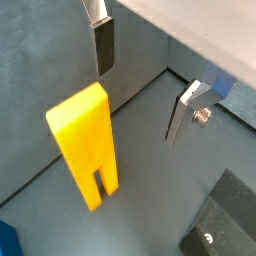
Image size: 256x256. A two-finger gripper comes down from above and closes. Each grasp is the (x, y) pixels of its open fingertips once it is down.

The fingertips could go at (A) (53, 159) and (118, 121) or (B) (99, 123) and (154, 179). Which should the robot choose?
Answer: A

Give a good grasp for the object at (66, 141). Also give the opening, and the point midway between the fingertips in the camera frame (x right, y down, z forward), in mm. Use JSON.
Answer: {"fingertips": [[45, 157], [115, 106]], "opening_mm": 81, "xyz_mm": [-43, 0, 162]}

